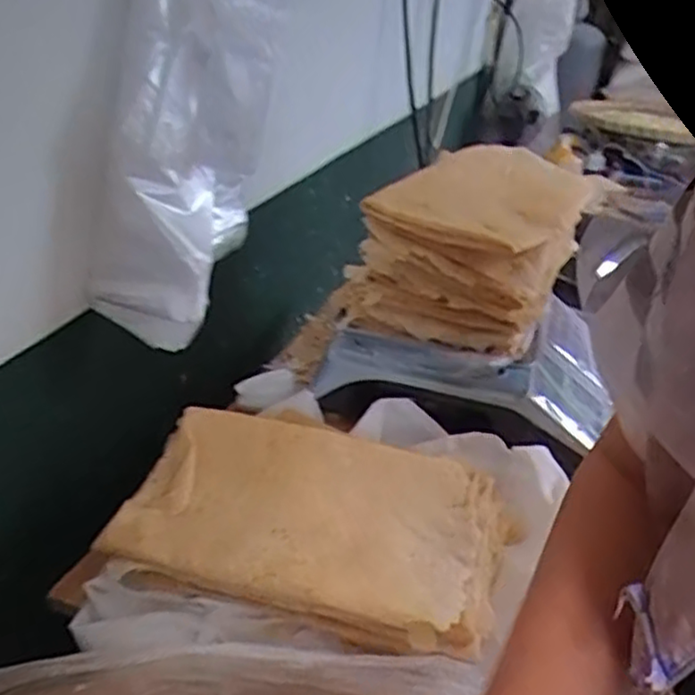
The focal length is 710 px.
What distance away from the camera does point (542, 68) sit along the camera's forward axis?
2.41 meters

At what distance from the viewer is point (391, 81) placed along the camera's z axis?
1.35 m

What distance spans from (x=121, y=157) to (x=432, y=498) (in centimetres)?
39.7

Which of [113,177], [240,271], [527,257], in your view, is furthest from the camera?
[240,271]

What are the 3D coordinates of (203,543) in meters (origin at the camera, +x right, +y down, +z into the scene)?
(-0.114, 0.155, 0.564)

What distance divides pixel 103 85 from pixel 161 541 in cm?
37.1

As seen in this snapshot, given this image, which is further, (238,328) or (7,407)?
(238,328)

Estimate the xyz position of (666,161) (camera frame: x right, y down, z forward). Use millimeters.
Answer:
(1132, -660, 2530)

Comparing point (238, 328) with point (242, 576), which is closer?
point (242, 576)

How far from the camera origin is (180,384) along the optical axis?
36.51 inches

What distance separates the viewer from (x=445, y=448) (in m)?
0.74

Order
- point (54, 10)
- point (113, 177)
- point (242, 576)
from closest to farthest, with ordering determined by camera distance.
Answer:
1. point (54, 10)
2. point (242, 576)
3. point (113, 177)

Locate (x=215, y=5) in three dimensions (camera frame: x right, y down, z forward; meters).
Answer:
(-0.111, -0.288, 0.602)

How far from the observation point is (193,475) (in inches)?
24.72

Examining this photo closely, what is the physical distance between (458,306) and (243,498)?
0.982 feet

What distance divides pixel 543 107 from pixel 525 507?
6.965 ft

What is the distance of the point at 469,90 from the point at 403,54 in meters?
0.85

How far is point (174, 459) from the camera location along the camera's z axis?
64.6cm

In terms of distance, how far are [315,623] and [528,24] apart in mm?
2161

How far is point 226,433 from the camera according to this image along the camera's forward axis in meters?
0.67

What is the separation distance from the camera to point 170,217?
0.63 meters

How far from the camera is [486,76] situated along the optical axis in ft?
7.07

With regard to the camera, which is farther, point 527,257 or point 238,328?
point 238,328
